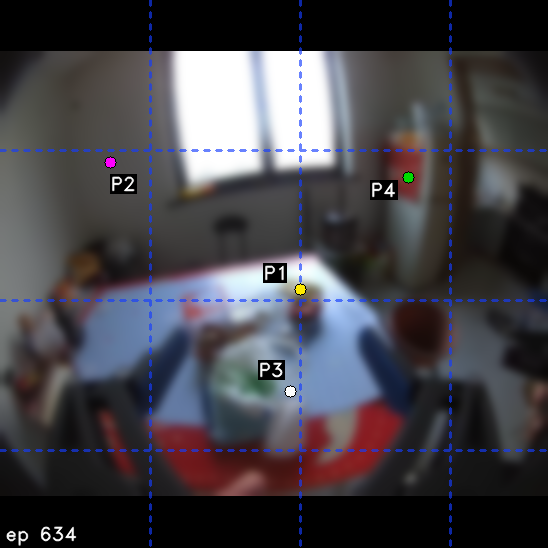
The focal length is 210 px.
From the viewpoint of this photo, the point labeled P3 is 41.2 cm away.
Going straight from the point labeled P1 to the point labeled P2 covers 163.5 cm.
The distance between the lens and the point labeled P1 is 63.2 cm.
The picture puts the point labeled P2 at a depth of 106.9 cm.
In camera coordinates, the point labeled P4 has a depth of 132.1 cm.
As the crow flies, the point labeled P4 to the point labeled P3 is 171.5 cm.
